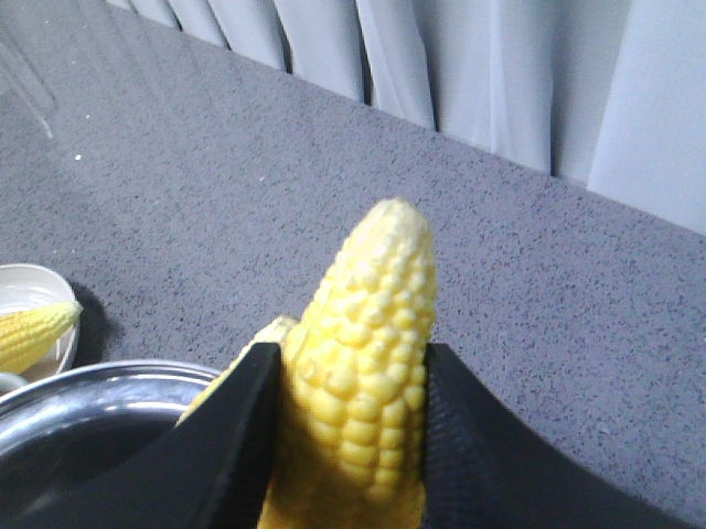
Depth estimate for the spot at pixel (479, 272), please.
0.379 meters

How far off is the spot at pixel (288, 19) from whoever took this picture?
0.546 meters

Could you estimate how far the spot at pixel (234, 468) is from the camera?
0.077 meters

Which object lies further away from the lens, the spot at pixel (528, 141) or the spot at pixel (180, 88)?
the spot at pixel (180, 88)

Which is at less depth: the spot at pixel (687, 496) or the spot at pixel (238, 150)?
the spot at pixel (687, 496)

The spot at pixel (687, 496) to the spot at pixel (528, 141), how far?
0.253 meters

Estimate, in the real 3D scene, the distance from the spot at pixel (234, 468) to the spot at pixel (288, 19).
0.537 meters

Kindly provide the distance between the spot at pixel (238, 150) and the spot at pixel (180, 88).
0.162 meters

